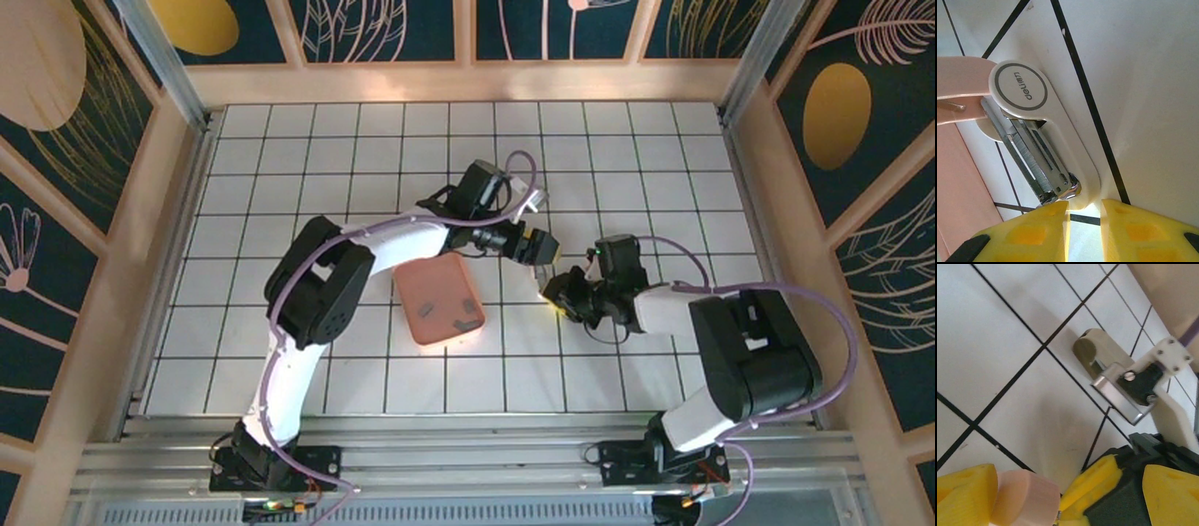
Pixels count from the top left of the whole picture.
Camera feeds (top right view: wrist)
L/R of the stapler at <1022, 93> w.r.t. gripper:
left
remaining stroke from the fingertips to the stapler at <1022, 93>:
11 mm
